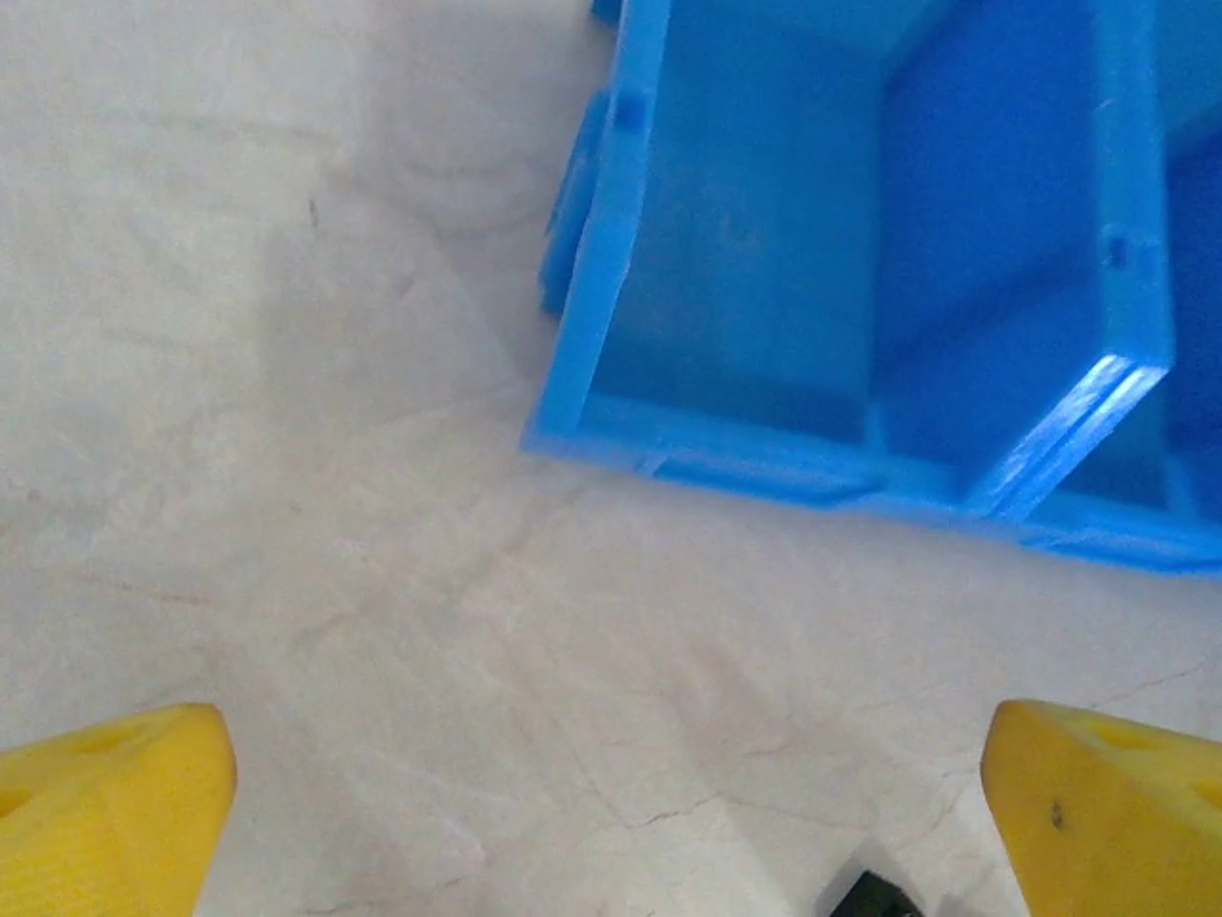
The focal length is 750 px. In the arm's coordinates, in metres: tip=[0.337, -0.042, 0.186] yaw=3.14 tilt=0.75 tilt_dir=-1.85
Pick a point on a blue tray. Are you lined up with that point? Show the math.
Blue tray: at (854, 266)
Going straight down, the gripper lands at: (478, 694)
Error right in the image ~ 0.151 m
Error up in the image ~ 0.171 m
Image right, in the arm's axes = (cos(yaw), sin(yaw)) = (cos(3.14), sin(3.14)) = (-1.000, 0.002)
Image up, in the arm's axes = (-sin(yaw), cos(yaw)) = (-0.002, -1.000)
Move = error right * image right + error up * image up = 0.151 * (-1.000, 0.002) + 0.171 * (-0.002, -1.000) = (-0.151, -0.171) m
Goal = tip + move = (0.337, -0.042) + (-0.151, -0.171) = (0.186, -0.213) m
Length of the move = sqrt((-0.151)**2 + (-0.171)**2) = 0.228 m
Lined up (within 0.02 m)? 0.228 >= 0.02, so no
